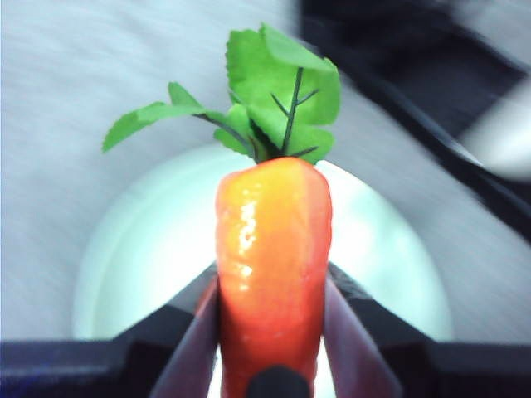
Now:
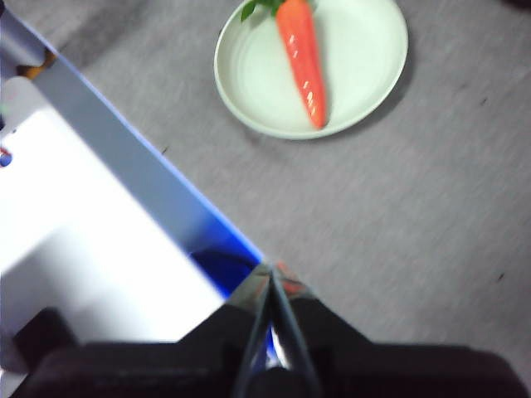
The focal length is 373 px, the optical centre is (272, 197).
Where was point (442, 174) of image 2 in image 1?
out of view
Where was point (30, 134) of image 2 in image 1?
out of view
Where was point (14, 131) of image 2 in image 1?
out of view
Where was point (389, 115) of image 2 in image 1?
out of view
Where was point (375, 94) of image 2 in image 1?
out of view
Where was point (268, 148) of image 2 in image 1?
out of view
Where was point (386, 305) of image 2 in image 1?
out of view
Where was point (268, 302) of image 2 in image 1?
on the gripper
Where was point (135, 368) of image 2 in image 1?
on the gripper
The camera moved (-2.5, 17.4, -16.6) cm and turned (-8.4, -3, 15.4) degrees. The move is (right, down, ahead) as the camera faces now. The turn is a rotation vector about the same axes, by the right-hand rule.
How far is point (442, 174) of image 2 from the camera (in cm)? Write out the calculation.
Match in image 1: out of view, so can't triangulate
Depth: about 34.8 cm
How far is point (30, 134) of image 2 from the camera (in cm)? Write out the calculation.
Match in image 1: out of view, so can't triangulate
Depth: about 45.0 cm
